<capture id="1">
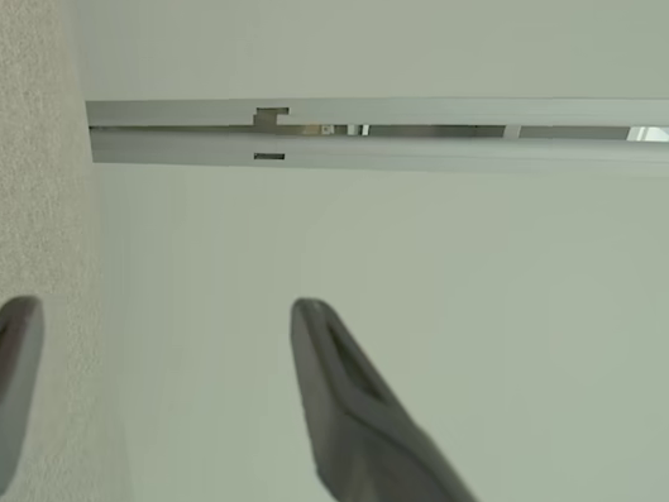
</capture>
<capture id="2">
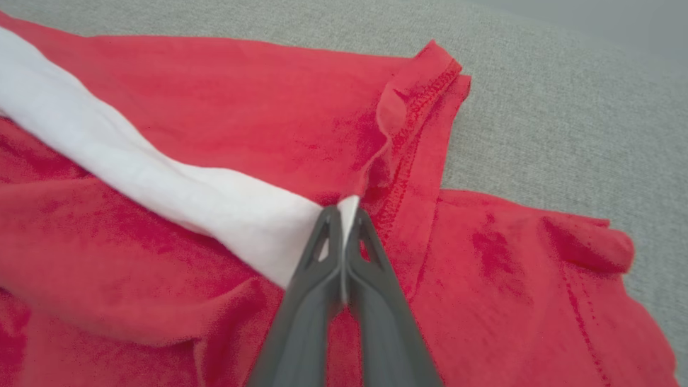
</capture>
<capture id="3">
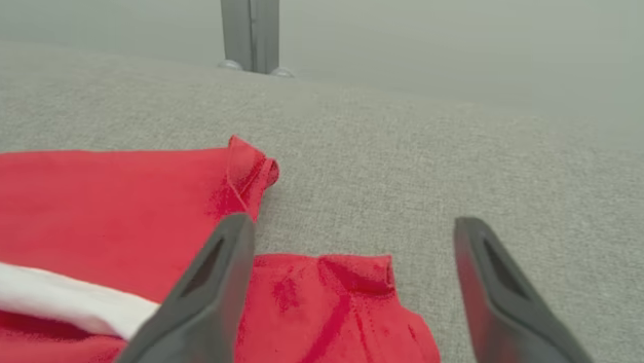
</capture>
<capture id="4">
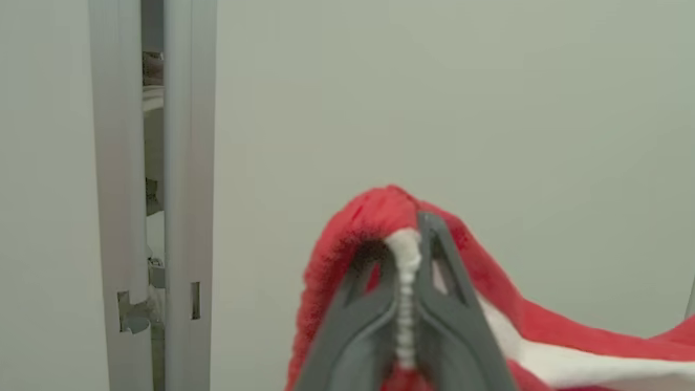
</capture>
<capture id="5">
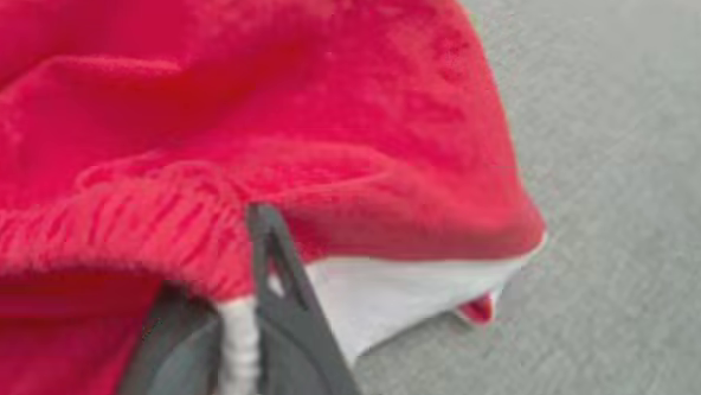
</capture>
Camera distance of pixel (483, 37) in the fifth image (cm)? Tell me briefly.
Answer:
The camera is 23.5cm from pixel (483, 37) in the fifth image.
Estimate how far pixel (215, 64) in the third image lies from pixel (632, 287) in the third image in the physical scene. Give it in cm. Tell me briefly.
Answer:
Approximately 60.9cm.
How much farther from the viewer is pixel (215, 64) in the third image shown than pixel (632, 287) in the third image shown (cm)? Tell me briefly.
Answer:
Around 48.6cm deeper.
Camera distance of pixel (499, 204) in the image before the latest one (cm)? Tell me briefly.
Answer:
Approximately 61.6cm.
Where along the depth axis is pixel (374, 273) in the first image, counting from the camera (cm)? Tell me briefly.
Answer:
Roughly 80.5cm.
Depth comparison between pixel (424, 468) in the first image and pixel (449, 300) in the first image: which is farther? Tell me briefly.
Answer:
Probably pixel (449, 300) in the first image.
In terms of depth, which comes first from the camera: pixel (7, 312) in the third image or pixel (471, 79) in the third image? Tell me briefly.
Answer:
Pixel (7, 312) in the third image is the nearer one.
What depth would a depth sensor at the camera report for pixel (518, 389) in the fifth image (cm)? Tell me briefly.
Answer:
That's 14.3cm.
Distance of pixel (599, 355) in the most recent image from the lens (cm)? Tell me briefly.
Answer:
It's 16.0cm away.
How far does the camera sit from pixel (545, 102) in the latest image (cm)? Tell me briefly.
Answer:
Estimated at 22.1cm.
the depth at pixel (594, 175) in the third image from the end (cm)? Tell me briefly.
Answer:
It's about 31.6cm away.
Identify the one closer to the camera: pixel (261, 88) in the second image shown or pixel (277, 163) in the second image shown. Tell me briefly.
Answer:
The nearer one is pixel (277, 163) in the second image shown.
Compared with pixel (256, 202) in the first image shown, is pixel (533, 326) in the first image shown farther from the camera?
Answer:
yes
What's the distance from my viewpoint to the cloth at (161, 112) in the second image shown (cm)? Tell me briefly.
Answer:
Roughly 13.7cm from the viewpoint.
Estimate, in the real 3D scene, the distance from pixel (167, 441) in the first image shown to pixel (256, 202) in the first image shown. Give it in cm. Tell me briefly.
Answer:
Roughly 44.2cm.
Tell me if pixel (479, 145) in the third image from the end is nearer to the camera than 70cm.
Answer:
yes
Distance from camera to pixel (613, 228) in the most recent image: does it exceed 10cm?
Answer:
yes
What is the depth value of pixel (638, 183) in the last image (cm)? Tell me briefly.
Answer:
Pixel (638, 183) in the last image sits about 21.2cm away.
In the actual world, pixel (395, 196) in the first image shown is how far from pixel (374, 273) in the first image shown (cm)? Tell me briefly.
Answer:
Around 10.4cm, point to point.
